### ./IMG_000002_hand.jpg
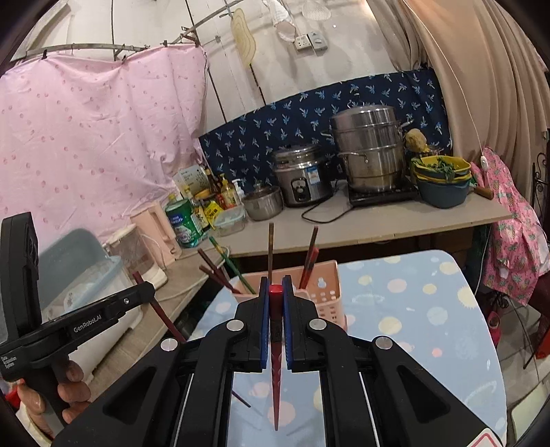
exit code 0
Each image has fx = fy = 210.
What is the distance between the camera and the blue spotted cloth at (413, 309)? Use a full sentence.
Along the camera's viewing axis, the blue spotted cloth at (413, 309) is 34.5 cm out.

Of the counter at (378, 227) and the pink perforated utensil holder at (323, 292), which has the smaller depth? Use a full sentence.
The nearer to the camera, of the counter at (378, 227) and the pink perforated utensil holder at (323, 292), is the pink perforated utensil holder.

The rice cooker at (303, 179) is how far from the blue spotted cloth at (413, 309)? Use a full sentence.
A string stretched from the blue spotted cloth at (413, 309) to the rice cooker at (303, 179) would measure 67.1 cm.

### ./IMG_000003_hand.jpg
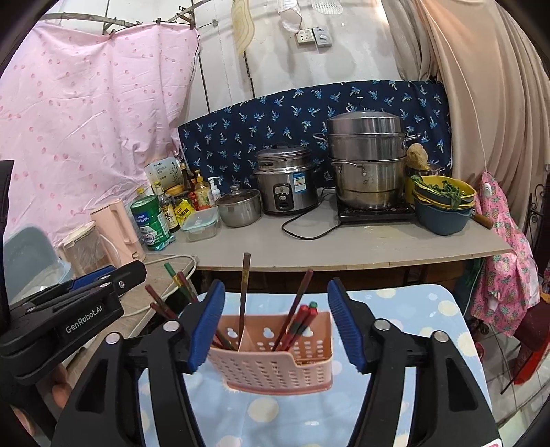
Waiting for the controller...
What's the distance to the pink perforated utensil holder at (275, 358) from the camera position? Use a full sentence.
The pink perforated utensil holder at (275, 358) appears at a camera distance of 22.2 cm.

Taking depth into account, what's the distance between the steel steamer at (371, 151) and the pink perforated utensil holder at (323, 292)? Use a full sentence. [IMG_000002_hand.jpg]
The actual distance between the steel steamer at (371, 151) and the pink perforated utensil holder at (323, 292) is close to 52.7 cm.

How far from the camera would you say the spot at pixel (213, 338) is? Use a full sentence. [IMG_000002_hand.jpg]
The z-distance from the camera to the spot at pixel (213, 338) is 6.9 cm.

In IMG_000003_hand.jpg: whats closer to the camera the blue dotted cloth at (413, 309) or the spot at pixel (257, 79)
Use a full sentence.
The blue dotted cloth at (413, 309) and the spot at pixel (257, 79) differ in depth, and the closer of them is the blue dotted cloth at (413, 309).

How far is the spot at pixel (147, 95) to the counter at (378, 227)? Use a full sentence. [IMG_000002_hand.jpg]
From the spot at pixel (147, 95) to the counter at (378, 227) it is 124.9 cm.

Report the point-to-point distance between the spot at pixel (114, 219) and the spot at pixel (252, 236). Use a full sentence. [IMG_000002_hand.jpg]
Measured in 3D, the distance from the spot at pixel (114, 219) to the spot at pixel (252, 236) is 59.0 cm.

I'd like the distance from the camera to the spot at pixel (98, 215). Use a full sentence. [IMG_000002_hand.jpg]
The camera sees the spot at pixel (98, 215) at a depth of 60.8 cm.

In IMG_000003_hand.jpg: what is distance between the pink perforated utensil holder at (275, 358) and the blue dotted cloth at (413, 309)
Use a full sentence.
Measured in 3D, the distance from the pink perforated utensil holder at (275, 358) to the blue dotted cloth at (413, 309) is 33.0 cm.

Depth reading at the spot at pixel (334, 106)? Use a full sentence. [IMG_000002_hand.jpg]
From the lens, the spot at pixel (334, 106) is about 91.4 cm away.

